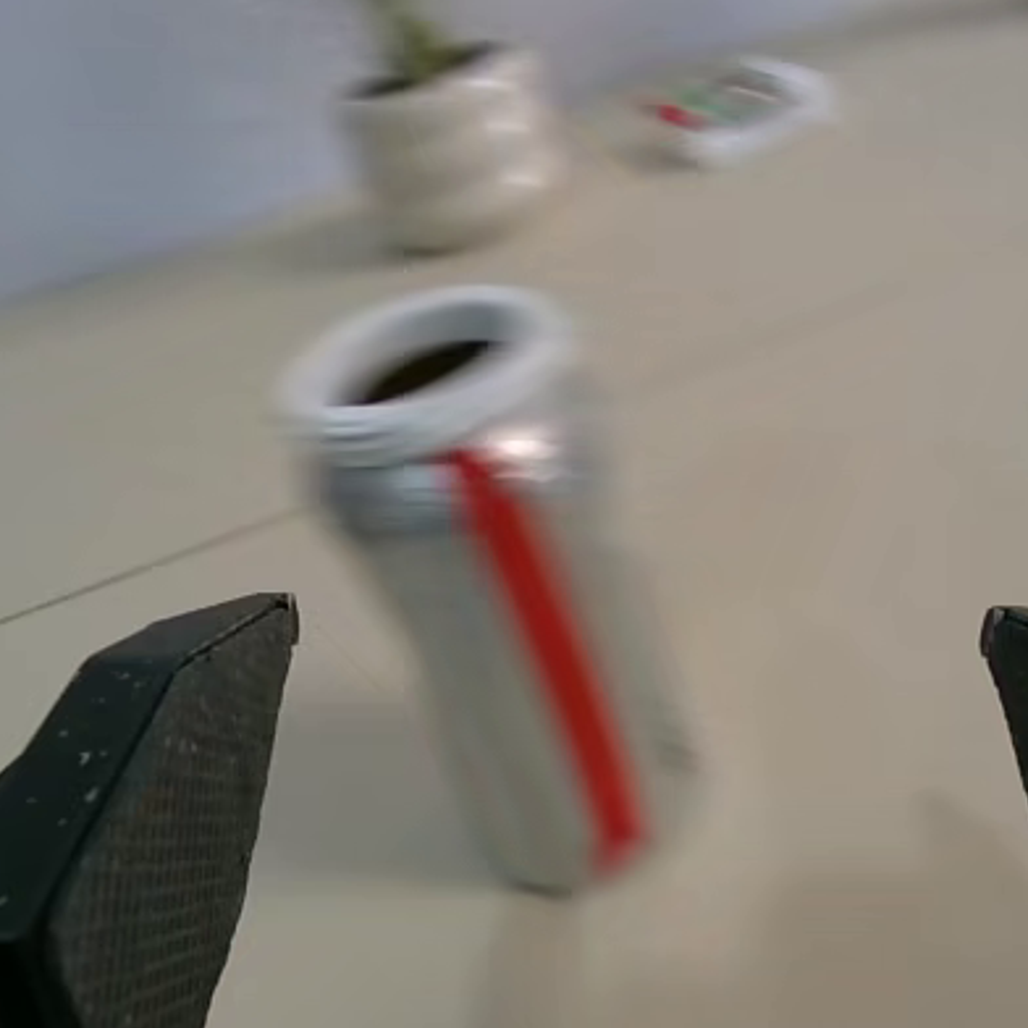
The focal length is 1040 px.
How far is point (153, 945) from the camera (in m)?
0.07
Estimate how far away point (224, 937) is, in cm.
8.1
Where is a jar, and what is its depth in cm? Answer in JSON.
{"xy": [481, 586], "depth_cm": 15.4}
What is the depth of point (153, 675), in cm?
7.4
